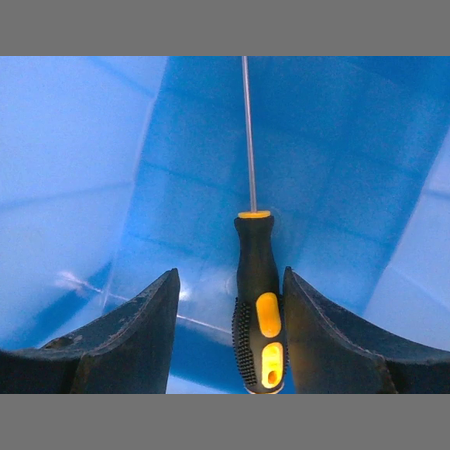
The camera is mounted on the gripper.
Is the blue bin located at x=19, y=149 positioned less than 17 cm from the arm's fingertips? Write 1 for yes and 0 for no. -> 1
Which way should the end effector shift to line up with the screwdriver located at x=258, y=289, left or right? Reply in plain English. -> The answer is right.
